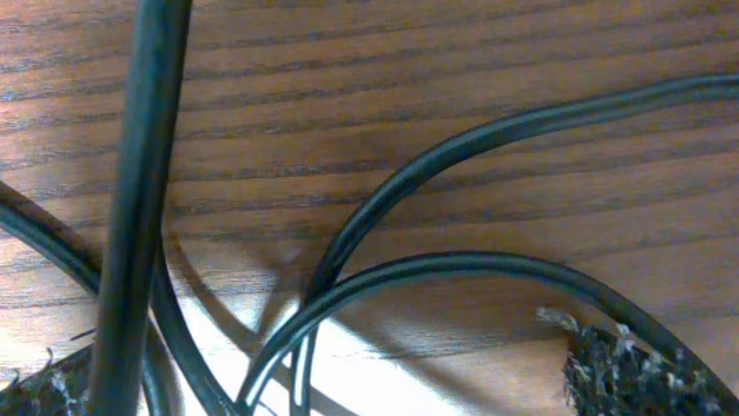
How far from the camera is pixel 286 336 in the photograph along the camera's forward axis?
0.09 meters

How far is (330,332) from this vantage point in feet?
0.31

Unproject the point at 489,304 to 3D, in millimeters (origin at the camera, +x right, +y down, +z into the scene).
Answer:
(25, 20, 95)

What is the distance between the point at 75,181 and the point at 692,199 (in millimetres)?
122

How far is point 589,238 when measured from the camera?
93mm

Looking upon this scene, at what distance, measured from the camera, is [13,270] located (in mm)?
87

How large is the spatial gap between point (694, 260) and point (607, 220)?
2.1 centimetres

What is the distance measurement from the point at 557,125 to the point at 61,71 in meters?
0.09

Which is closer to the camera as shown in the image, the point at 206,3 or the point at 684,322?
the point at 206,3

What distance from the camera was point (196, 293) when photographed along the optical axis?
0.09 m

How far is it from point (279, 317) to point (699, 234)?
0.287ft

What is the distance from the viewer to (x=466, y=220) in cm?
9.1

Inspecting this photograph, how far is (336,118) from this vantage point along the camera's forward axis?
0.277ft

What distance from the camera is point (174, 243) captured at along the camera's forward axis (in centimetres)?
8.8

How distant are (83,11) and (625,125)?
10.2 centimetres

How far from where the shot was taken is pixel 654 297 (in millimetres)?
97

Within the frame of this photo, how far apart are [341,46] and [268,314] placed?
2.17 inches

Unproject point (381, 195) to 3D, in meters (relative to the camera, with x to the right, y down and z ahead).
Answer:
(0.002, -0.002, 0.087)

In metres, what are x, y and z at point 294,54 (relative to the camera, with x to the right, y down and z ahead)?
(-0.014, -0.028, 0.081)
